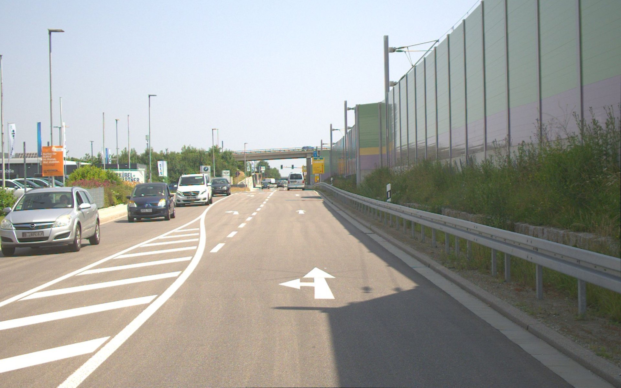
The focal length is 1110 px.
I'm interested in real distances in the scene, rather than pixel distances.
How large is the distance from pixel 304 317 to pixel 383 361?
297 centimetres

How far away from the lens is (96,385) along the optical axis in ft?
26.5

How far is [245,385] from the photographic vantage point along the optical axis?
8.20 meters

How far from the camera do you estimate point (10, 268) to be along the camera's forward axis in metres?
20.0

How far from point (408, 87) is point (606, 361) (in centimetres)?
5135

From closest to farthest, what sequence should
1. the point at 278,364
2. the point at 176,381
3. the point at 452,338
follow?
the point at 176,381, the point at 278,364, the point at 452,338

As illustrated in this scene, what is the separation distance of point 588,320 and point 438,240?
47.9ft

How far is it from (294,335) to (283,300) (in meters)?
2.79

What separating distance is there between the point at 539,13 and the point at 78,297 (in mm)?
16449

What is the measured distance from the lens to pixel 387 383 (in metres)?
8.25

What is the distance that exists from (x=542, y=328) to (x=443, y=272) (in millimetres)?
7133

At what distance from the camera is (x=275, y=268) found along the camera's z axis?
18485 millimetres

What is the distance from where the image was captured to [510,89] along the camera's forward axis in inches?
1220

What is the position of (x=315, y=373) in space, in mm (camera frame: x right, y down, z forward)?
(54, 1438, 8742)

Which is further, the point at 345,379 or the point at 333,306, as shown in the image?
the point at 333,306

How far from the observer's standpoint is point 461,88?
135 ft

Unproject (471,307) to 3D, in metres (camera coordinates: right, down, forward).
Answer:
(1.96, 1.39, 13.28)

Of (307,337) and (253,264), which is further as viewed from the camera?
(253,264)

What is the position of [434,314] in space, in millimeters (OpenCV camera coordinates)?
(1428, 1394, 12549)

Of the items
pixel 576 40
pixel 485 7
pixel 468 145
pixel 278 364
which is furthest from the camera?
pixel 468 145

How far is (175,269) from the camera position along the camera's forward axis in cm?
1836

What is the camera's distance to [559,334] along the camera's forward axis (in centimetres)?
1056

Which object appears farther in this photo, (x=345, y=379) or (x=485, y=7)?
(x=485, y=7)
